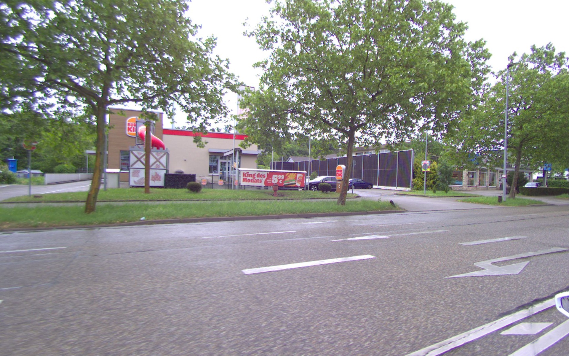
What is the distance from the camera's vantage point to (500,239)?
781cm

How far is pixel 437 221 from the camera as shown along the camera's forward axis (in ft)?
37.2

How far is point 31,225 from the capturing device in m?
9.04

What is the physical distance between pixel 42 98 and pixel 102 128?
4090 mm

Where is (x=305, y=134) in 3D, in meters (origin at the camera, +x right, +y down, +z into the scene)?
(1.18, -2.77, 18.45)

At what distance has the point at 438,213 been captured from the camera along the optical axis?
14.0 metres

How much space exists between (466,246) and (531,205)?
1798cm

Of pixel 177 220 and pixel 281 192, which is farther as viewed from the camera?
pixel 281 192

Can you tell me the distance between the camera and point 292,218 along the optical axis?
460 inches

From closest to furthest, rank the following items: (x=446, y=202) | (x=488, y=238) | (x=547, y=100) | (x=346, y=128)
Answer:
(x=488, y=238)
(x=346, y=128)
(x=446, y=202)
(x=547, y=100)

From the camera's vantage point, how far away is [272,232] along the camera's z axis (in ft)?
27.9

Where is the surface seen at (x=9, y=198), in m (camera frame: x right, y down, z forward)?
(-12.73, 0.80, 13.40)

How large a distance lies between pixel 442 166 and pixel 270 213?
28.8 meters

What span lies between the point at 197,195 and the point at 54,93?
314 inches

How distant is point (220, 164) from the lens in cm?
3025

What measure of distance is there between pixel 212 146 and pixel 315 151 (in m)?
14.4

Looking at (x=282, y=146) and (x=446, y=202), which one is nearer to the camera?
(x=282, y=146)

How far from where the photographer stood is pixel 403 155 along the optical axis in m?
36.9

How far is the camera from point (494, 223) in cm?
1111

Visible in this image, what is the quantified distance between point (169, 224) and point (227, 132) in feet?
71.0

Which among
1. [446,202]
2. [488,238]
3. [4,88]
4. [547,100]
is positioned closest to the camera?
[488,238]

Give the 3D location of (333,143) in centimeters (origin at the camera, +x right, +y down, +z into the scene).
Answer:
(329, -250, 2046)

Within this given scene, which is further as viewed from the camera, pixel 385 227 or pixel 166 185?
pixel 166 185
